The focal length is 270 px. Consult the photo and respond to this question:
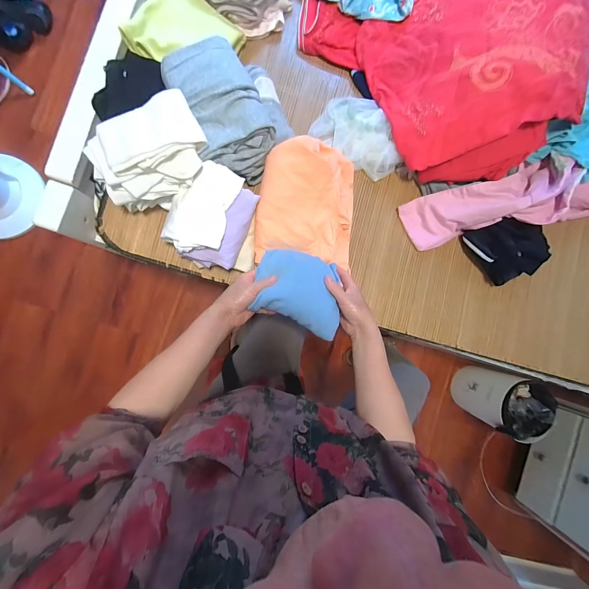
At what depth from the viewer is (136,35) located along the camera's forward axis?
56.3 cm

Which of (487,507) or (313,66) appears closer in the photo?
(313,66)

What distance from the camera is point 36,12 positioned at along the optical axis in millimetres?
908

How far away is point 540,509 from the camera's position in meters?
1.017

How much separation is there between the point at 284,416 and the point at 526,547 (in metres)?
1.561

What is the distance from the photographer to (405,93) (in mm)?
648

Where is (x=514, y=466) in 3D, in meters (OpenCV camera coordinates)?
(0.929, 0.725, 1.130)

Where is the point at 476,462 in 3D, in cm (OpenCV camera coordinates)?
(78.9, 73.1, 116.3)

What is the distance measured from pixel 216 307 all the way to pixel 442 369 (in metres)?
1.096

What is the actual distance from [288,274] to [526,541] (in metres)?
1.616

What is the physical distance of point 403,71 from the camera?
656mm

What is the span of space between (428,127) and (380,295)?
40.3 centimetres

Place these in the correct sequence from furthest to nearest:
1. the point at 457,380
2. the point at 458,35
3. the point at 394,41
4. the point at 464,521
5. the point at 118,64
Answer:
the point at 457,380 > the point at 394,41 > the point at 458,35 > the point at 118,64 > the point at 464,521

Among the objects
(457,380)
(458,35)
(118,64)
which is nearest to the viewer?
(118,64)

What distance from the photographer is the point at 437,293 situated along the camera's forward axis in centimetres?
72.4

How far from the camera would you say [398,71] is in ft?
2.160

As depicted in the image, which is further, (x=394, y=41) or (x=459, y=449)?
(x=459, y=449)

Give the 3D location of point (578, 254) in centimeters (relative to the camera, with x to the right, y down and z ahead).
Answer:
(83.4, -11.7, 78.7)

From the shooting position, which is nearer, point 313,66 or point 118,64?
point 118,64

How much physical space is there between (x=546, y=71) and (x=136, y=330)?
4.380ft

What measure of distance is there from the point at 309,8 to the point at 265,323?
0.795 m

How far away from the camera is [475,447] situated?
3.770 feet

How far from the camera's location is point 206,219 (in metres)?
0.558
